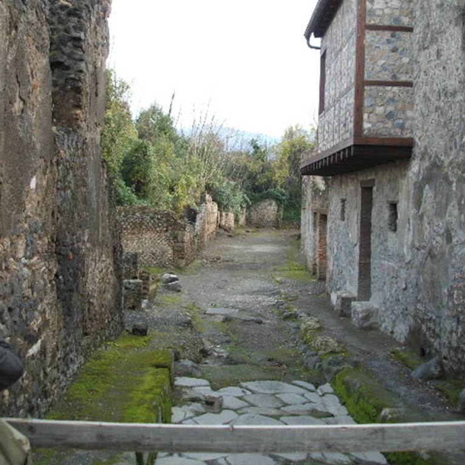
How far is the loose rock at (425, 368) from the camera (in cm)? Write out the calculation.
Edge pixels: (412, 376), (441, 361)
Actual size ≈ 37.5 cm
Size in pixels = √((441 - 412)² + (376 - 361)²) = 33 px
Focal length ≈ 600 px
Distance = focal length · actual size / size in pixels = 600 · 37.5 / 33 = 681.8 cm
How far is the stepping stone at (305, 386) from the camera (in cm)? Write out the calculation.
Edge pixels: (292, 381), (316, 389)
Actual size ≈ 31.4 cm
Size in pixels = √((316 - 292)² + (389 - 381)²) = 25 px
Distance = focal length · actual size / size in pixels = 600 · 31.4 / 25 = 753.6 cm
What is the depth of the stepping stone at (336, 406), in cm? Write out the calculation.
Edge pixels: (326, 394), (342, 415)
Actual size ≈ 30.0 cm
Size in pixels = √((342 - 326)² + (415 - 394)²) = 26 px
Distance = focal length · actual size / size in pixels = 600 · 30.0 / 26 = 692.3 cm
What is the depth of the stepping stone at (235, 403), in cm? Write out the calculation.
Edge pixels: (222, 400), (248, 405)
Actual size ≈ 29.0 cm
Size in pixels = √((248 - 222)² + (405 - 400)²) = 26 px
Distance = focal length · actual size / size in pixels = 600 · 29.0 / 26 = 669.2 cm
